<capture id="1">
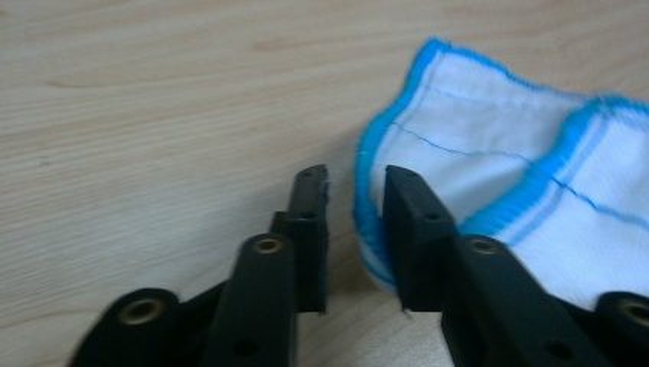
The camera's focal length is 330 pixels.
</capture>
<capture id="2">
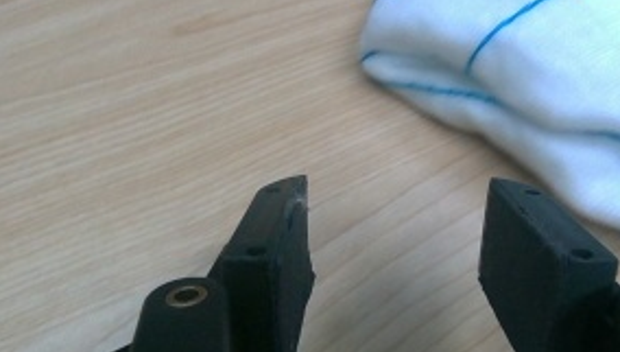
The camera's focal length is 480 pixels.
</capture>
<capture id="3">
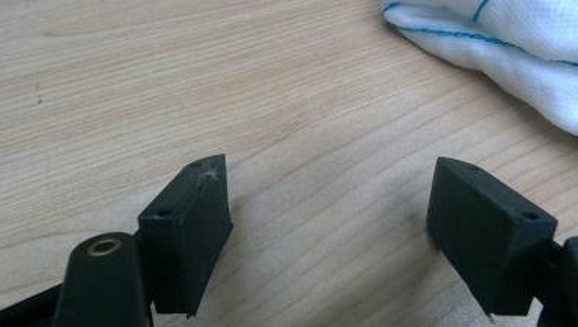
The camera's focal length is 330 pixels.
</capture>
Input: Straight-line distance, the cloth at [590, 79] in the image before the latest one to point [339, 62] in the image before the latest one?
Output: About 8.4 cm.
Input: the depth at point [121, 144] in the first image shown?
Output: Its depth is about 13.7 cm.
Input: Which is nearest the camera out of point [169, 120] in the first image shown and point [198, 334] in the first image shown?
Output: Point [198, 334] in the first image shown is the nearer one.
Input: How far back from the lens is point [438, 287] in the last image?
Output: Looks like 9.5 cm.
